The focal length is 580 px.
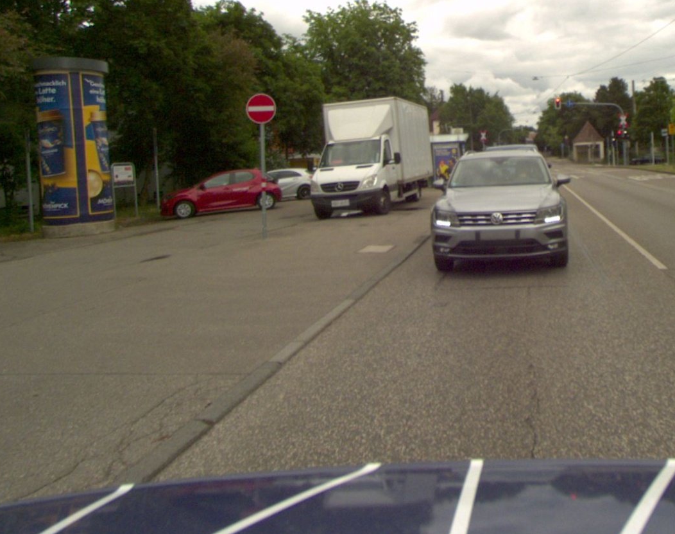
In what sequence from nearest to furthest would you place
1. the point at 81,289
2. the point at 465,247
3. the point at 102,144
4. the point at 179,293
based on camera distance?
the point at 465,247, the point at 179,293, the point at 81,289, the point at 102,144

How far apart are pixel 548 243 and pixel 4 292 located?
7.84 metres

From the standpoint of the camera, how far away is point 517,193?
8.27m

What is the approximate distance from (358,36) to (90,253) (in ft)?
145

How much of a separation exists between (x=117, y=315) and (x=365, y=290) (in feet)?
9.22

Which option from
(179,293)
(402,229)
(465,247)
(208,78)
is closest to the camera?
(465,247)

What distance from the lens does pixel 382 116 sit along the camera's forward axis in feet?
55.7

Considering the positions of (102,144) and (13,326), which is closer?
(13,326)

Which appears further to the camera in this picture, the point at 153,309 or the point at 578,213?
the point at 578,213

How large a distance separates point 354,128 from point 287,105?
16.0m

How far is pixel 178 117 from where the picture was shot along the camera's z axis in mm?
24719

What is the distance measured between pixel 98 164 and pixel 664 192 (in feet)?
61.8

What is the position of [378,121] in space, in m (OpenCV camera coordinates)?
(1.24, -4.22, 16.90)

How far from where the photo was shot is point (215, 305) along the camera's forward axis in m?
7.73

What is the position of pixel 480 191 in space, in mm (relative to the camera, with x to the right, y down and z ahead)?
(2357, -1211, 9300)

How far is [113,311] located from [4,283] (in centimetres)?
393

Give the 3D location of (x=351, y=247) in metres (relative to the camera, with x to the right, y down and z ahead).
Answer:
(0.35, -0.40, 11.49)

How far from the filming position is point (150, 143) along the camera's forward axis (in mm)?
26394

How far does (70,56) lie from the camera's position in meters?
18.1

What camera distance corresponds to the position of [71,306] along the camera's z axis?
8446mm

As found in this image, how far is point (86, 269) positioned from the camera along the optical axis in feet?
37.6

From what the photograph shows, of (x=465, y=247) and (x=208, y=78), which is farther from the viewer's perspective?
(x=208, y=78)

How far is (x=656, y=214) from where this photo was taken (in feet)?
43.6
